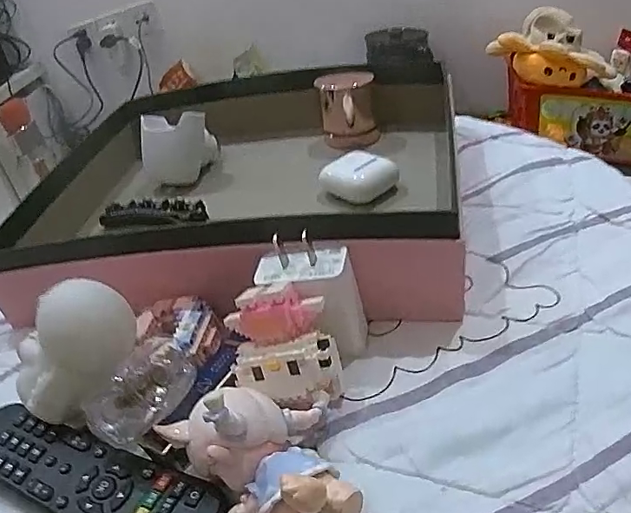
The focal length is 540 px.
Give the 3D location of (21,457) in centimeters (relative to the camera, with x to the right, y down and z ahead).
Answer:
(-13.8, 8.6, 20.9)

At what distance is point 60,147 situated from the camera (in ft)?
4.346

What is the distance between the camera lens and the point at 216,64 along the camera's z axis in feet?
4.011

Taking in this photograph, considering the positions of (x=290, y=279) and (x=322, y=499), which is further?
(x=290, y=279)

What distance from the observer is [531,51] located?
87.9 centimetres

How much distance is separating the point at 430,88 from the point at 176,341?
0.289 meters

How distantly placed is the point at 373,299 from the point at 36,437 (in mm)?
173

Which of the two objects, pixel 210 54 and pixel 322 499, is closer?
pixel 322 499

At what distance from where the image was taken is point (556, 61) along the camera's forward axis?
2.808ft

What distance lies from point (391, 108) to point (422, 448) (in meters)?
0.298

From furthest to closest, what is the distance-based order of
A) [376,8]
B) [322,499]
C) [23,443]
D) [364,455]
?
[376,8] > [23,443] > [364,455] > [322,499]

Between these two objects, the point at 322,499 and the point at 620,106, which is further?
the point at 620,106

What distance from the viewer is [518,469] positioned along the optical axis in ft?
0.583

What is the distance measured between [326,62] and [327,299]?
1077 millimetres

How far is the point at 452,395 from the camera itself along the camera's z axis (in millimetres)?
211

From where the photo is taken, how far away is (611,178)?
33.2 cm

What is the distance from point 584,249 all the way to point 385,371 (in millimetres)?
141

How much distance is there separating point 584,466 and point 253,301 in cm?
14.5

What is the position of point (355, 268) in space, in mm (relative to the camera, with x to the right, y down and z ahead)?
(18, 5, 240)

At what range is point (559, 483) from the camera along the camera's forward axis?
0.170 metres

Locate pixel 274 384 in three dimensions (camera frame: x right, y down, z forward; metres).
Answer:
(-0.016, 0.051, 0.210)

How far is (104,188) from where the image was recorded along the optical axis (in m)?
0.422

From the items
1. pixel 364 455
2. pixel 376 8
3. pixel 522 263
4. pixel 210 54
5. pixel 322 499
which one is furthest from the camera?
pixel 210 54
